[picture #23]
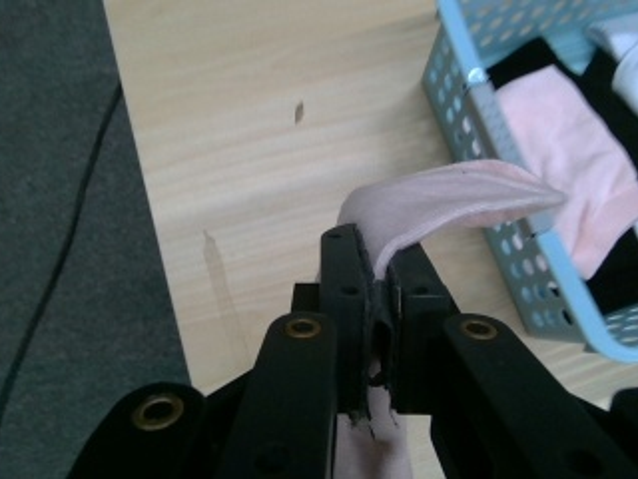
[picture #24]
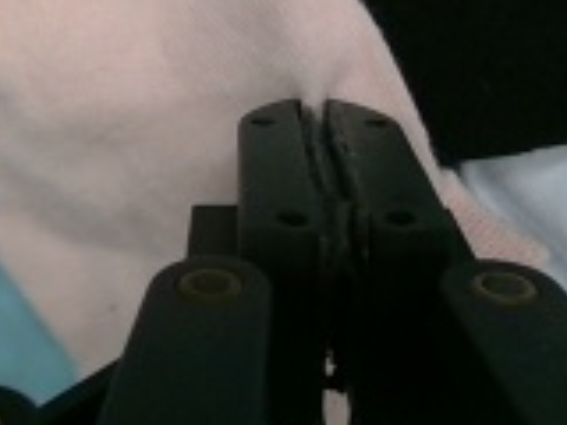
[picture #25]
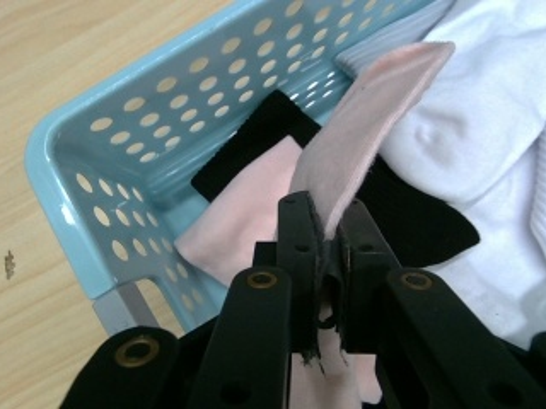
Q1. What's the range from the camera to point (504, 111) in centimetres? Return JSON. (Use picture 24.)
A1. {"value_cm": 11.8}

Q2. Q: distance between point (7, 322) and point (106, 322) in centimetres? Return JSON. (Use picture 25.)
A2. {"value_cm": 12.8}

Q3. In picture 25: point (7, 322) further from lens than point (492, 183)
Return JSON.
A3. {"value": true}

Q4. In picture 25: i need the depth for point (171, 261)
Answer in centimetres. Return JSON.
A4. {"value_cm": 18.2}

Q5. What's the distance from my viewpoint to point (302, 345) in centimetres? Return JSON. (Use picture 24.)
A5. {"value_cm": 8.4}

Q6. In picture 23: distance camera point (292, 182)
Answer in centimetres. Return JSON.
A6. {"value_cm": 28.7}

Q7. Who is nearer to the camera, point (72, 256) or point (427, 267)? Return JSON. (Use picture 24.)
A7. {"value": "point (427, 267)"}

